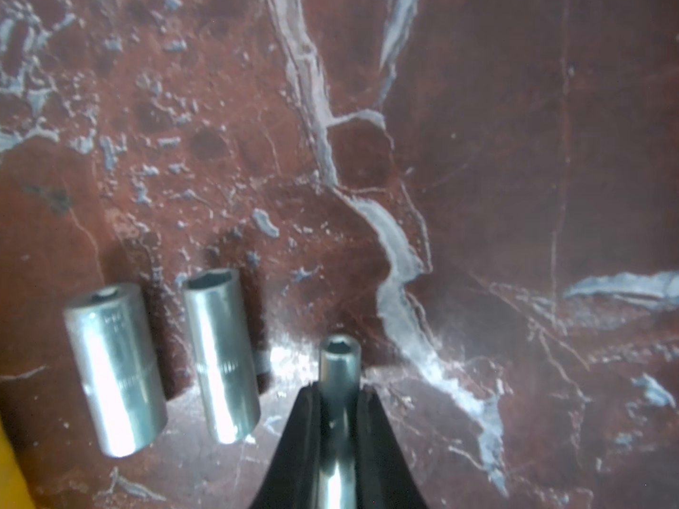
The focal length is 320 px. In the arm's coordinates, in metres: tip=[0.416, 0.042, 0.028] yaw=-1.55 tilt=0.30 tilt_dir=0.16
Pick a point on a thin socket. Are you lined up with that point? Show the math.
Thin socket: at (339, 358)
Going straight down, the gripper lands at: (337, 402)
Offset right in the picture ≈ 0.000 m
Offset up in the picture ≈ 0.017 m
Picture right, in the arm's axes = (cos(yaw), sin(yaw)) = (cos(-1.55), sin(-1.55)) = (0.021, -1.000)
Picture up, in the arm's axes = (-sin(yaw), cos(yaw)) = (1.000, 0.021)
Move = offset right · picture right + offset up · picture up = 0.000 · (0.021, -1.000) + 0.017 · (1.000, 0.021) = (0.017, 0.000) m
Goal = tip + move = (0.416, 0.042) + (0.017, 0.000) = (0.433, 0.042) m
Distance to move = √(0.017² + 0.000²) = 0.017 m
Lined up (within 0.02 m)? 0.017 < 0.02, so yes
